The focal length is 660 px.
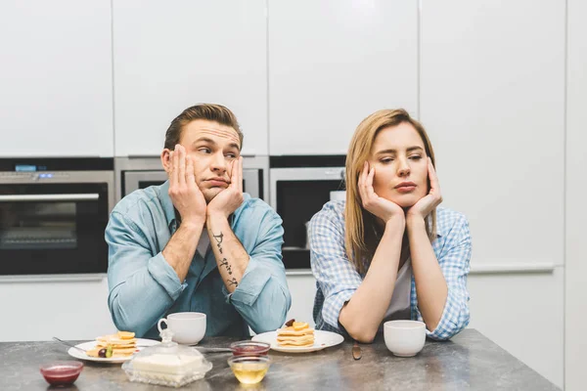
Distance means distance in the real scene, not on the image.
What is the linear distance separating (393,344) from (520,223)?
199cm

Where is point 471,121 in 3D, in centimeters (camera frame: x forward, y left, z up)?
(325, -87, 36)

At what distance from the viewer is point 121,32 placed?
3.13m

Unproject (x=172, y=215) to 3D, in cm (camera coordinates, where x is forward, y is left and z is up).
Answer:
(200, 36, -6)

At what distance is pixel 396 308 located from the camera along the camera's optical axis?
1880 millimetres

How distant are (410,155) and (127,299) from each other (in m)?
0.89

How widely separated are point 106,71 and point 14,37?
0.45 m

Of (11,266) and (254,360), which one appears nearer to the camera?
(254,360)

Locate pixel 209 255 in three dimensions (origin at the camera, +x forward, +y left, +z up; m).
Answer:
(1.97, 0.25, -0.18)

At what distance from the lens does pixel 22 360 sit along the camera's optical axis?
1.49m

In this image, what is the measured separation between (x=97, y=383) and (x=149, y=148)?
1962mm

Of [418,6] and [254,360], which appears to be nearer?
[254,360]

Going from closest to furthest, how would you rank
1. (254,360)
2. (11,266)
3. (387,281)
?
(254,360), (387,281), (11,266)

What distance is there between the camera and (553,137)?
3.27m

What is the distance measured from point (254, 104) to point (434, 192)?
4.84 feet

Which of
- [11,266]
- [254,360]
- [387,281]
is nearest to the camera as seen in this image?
[254,360]

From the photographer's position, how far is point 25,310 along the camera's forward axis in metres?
3.06

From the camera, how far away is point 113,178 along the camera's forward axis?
123 inches

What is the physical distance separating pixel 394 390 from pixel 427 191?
88cm

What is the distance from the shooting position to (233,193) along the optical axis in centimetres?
196

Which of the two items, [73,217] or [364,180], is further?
[73,217]

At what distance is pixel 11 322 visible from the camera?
3.06 metres

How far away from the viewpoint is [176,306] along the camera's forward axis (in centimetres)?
193
